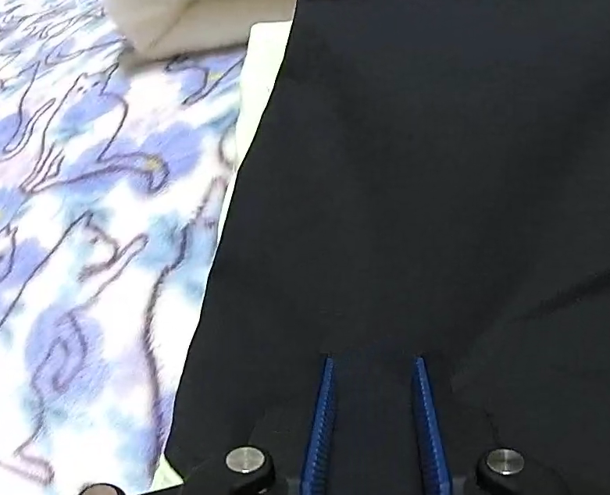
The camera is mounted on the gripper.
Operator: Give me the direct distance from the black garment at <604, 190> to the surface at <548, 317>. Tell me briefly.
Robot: Taking depth into account, the black garment at <604, 190> and the surface at <548, 317> are 44mm apart.
